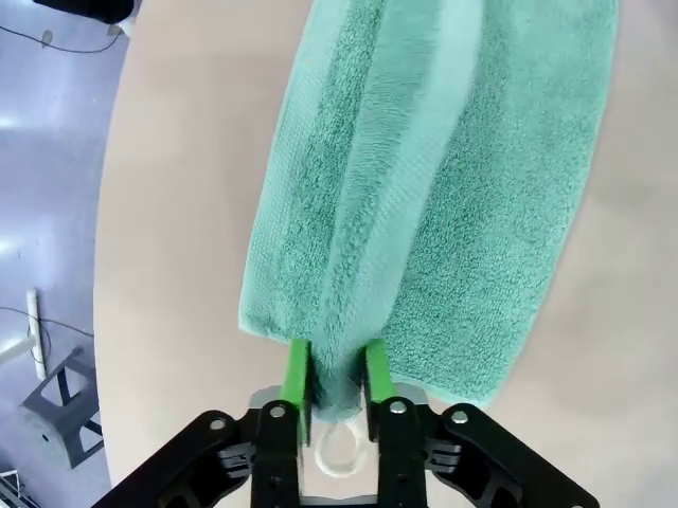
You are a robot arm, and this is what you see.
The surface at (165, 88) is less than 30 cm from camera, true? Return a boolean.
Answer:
true
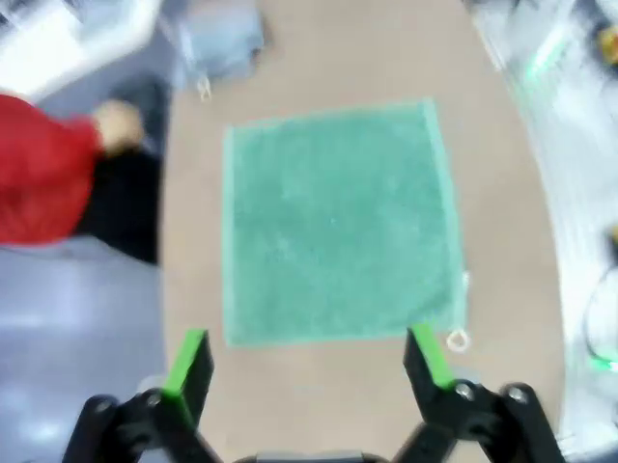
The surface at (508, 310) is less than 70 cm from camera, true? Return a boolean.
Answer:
true
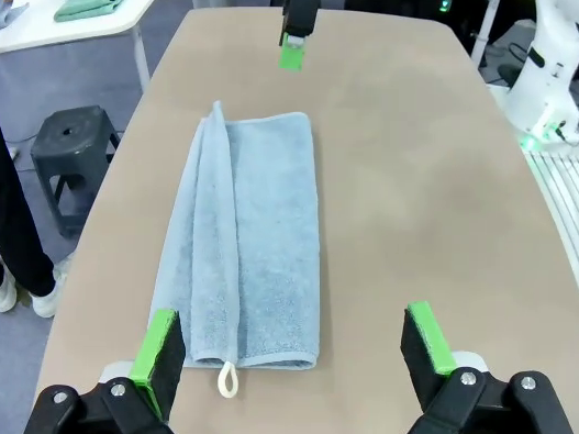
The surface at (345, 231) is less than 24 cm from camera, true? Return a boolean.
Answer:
false
